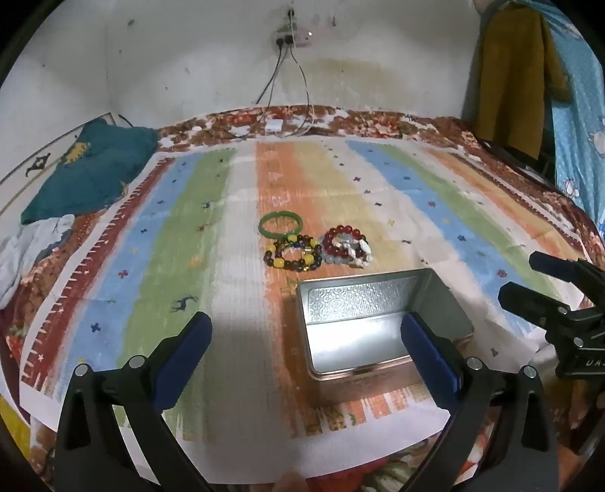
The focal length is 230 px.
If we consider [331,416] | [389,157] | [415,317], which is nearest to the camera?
[415,317]

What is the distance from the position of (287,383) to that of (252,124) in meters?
0.997

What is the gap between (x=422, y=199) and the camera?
1.546 feet

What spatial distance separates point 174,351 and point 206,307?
19.3 centimetres

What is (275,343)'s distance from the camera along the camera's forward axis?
22.2 centimetres

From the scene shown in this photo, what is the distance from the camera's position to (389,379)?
0.507 feet

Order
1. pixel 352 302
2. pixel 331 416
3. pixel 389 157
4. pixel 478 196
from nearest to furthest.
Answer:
pixel 331 416 < pixel 352 302 < pixel 478 196 < pixel 389 157

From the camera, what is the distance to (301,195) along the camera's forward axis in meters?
0.465

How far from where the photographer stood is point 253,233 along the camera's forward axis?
0.364 meters

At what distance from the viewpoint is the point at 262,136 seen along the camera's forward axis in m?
0.806

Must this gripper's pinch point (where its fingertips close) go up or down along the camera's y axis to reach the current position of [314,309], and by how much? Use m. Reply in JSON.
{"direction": "down", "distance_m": 0.022}

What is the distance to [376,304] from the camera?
0.764 feet

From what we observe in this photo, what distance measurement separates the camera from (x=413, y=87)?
0.953m

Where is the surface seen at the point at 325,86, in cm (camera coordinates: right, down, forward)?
(9.2, -80.4, 93.2)

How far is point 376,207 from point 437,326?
0.286 meters

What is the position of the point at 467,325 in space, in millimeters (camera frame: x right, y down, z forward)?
(137, 64, 157)

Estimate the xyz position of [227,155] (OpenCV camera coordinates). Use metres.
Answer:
(-0.249, -0.296, 0.653)

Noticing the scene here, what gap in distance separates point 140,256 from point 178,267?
0.092m

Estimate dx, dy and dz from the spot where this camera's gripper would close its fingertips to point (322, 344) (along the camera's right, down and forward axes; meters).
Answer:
(0.016, 0.060, 0.090)

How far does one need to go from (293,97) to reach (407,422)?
121.2 cm

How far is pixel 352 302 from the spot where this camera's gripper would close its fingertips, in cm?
10.8

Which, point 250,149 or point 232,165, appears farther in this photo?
point 250,149

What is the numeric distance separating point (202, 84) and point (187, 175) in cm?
66.7

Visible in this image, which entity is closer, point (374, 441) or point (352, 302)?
point (374, 441)

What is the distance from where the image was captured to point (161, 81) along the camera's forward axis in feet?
2.425

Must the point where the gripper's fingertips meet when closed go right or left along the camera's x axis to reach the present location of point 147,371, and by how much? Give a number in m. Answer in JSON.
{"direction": "left", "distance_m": 0.053}
